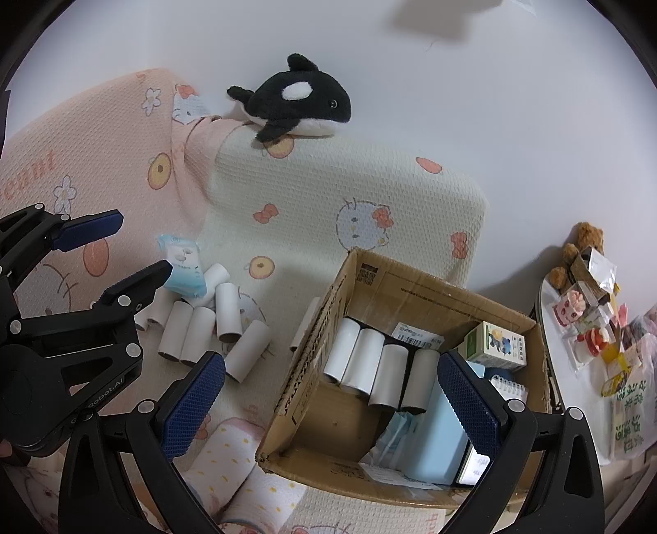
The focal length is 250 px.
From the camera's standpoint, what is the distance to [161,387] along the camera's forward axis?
282 millimetres

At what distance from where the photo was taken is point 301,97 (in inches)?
11.35

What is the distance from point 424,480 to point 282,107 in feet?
1.581

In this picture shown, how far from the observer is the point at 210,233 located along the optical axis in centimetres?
43.8

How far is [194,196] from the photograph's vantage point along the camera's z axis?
378 millimetres

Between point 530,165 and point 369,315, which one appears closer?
point 369,315

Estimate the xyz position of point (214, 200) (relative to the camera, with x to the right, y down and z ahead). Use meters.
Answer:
(-0.201, -0.130, 0.387)

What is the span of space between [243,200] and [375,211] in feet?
0.727

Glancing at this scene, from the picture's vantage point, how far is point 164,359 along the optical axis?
0.310m

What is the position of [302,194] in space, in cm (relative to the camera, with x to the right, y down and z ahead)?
(-4.7, -12.9, 38.6)

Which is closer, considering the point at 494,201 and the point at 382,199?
the point at 382,199

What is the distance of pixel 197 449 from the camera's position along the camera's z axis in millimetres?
244

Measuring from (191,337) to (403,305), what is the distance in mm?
298

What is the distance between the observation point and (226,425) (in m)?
0.274

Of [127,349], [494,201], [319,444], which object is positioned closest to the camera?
[127,349]

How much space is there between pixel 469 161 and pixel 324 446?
0.576 metres

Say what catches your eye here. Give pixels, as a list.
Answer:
- side table (566, 369)
- light blue case (439, 443)

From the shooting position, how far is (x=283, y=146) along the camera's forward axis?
1.109 feet
